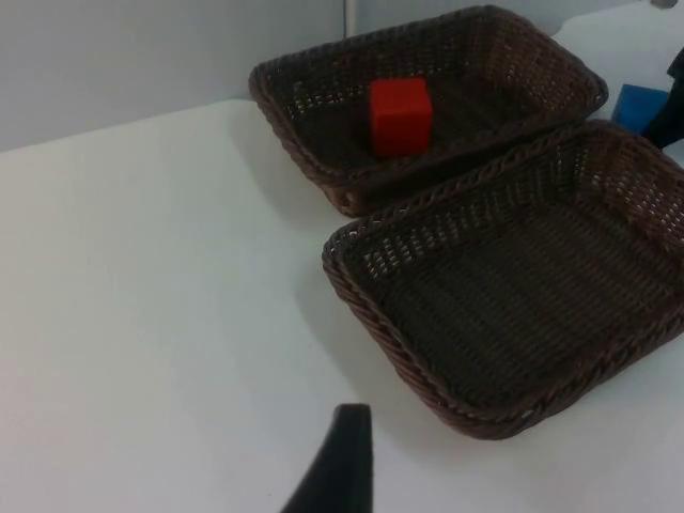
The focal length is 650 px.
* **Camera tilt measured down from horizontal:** 48°
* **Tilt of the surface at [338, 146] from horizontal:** 1°
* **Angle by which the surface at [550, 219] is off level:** 1°
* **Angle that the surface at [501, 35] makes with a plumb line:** 32°
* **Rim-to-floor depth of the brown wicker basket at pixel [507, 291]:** 51 mm
